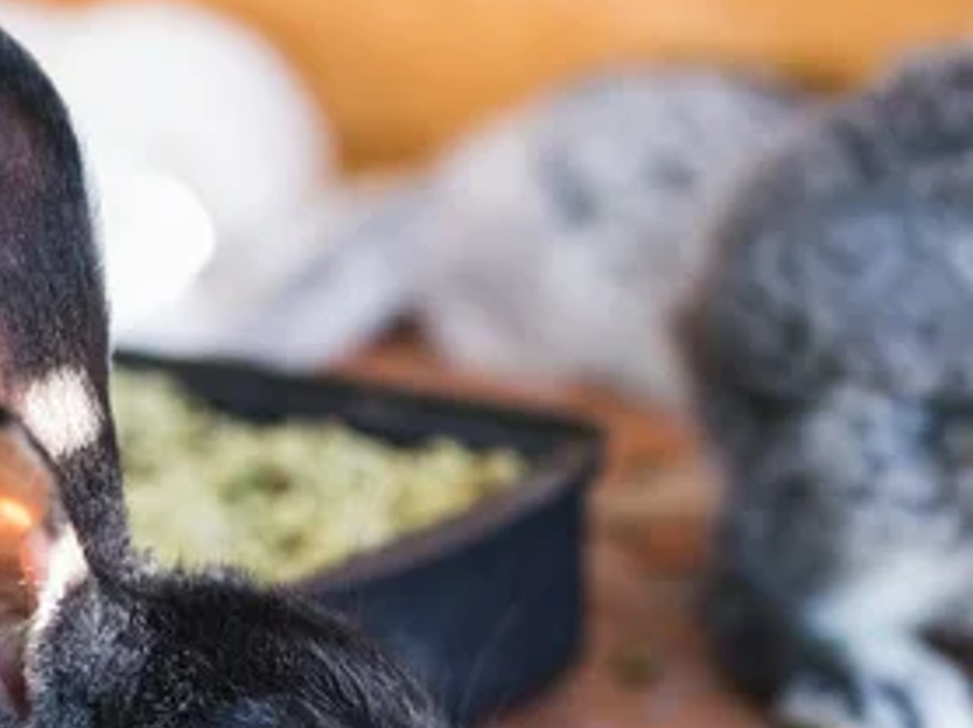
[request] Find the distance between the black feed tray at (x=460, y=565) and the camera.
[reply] Its depth is about 44.8 inches.
